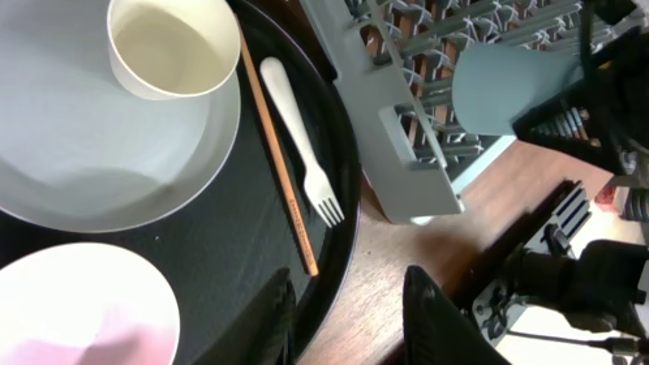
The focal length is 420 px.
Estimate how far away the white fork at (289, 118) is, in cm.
37.8
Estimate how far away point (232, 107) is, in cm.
34.0
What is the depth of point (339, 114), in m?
0.399
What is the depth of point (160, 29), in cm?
30.7
